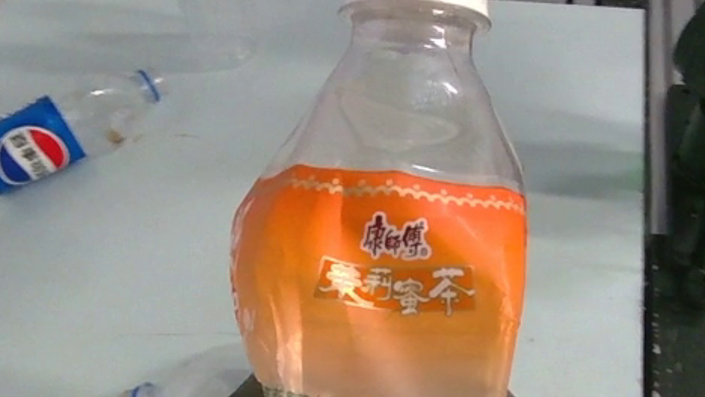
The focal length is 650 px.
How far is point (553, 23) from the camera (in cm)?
64.1
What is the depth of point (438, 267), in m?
0.094
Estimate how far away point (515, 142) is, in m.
0.543
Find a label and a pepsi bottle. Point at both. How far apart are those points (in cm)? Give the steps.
Label: pixel (23, 148), depth ~ 51.1 cm
Pepsi bottle: pixel (71, 127), depth ~ 52.9 cm
Difference across the image ~ 3.6 cm
Depth difference = 52.9 - 51.1 = 1.8 cm
Straight-line distance = sqrt(difference across the image**2 + depth difference**2) = sqrt(3.6**2 + 1.8**2) = 4.0 cm
